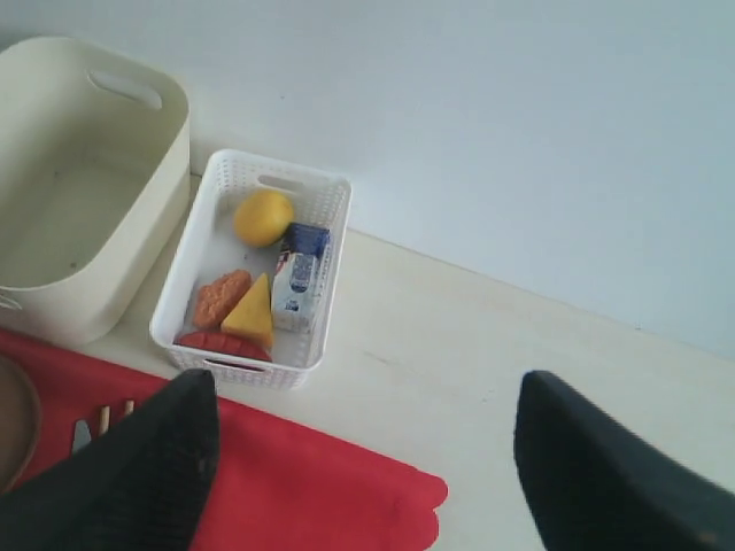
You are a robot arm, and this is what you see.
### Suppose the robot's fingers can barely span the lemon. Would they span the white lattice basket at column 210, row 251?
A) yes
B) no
B

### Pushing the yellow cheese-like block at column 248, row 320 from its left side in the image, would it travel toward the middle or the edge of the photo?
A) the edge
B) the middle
B

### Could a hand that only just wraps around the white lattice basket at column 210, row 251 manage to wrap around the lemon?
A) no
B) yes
B

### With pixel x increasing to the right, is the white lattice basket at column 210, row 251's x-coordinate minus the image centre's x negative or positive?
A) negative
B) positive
A

